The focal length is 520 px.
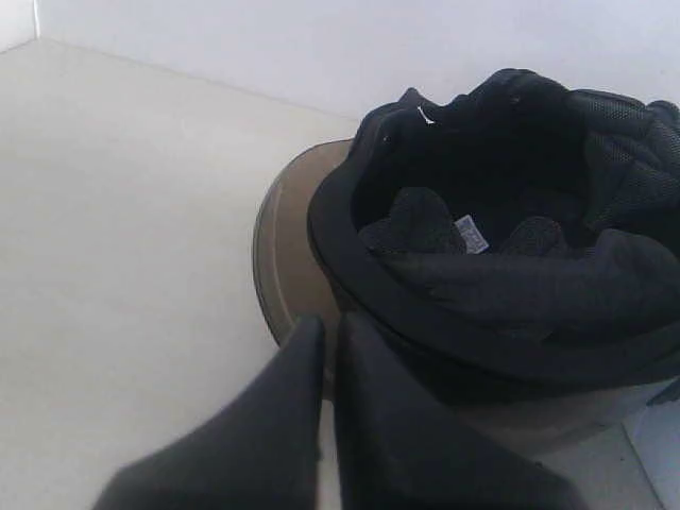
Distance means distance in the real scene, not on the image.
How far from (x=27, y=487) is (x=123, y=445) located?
0.045m

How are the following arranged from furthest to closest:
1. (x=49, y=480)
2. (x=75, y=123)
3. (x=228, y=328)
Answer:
(x=75, y=123) → (x=228, y=328) → (x=49, y=480)

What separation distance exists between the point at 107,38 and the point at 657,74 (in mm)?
655

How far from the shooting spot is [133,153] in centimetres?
50.3

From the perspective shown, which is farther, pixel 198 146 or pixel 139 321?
pixel 198 146

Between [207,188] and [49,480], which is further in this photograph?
[207,188]

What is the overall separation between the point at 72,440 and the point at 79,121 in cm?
35.8

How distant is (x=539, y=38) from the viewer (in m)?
0.593

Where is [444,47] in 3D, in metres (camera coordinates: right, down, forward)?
(0.123, -0.213, 0.609)

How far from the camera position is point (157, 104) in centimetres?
59.1

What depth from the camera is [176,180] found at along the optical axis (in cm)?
48.2

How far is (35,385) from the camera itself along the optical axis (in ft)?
0.968

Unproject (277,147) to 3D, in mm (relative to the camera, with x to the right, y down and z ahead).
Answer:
(-66, -92, 570)

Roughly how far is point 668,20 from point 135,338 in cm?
61.1

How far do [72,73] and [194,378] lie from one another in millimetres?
457

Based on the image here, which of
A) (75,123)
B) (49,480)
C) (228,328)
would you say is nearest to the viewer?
(49,480)

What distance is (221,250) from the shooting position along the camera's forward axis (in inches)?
16.47

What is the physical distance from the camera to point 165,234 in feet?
1.375

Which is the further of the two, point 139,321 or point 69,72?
point 69,72

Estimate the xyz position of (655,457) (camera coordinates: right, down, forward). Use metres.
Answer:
(0.194, 0.139, 0.324)

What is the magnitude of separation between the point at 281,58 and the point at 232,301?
0.370m

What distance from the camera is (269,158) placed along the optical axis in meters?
0.548

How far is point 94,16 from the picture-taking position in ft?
2.109
